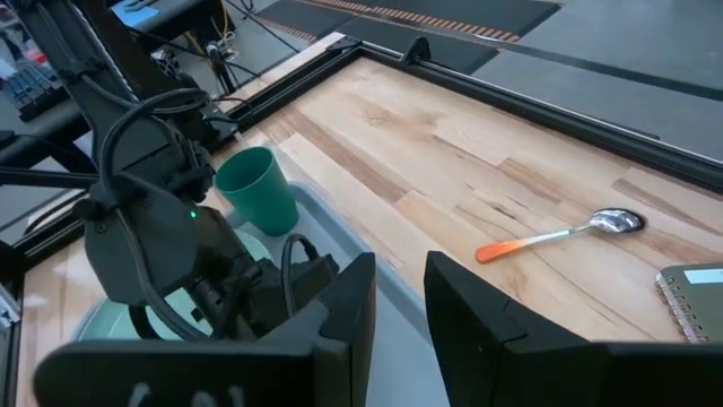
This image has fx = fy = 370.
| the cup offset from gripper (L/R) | 170 millimetres to the left. |
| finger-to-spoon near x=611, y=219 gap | 357 millimetres. |
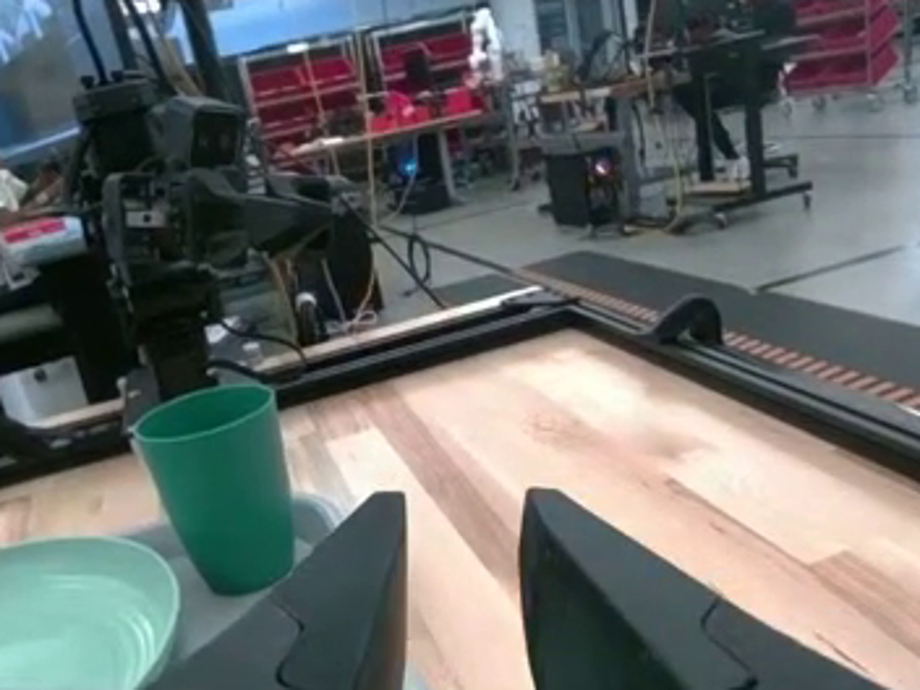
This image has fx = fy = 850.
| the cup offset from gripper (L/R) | 92 millimetres to the left. |
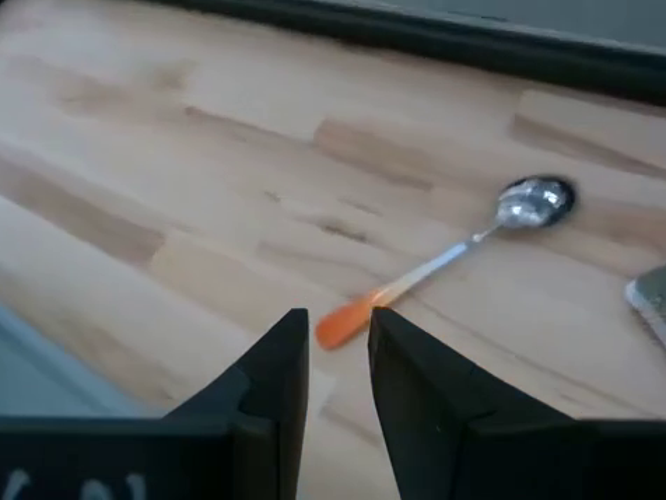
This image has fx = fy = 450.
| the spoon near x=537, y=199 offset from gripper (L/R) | 124 millimetres to the right. |
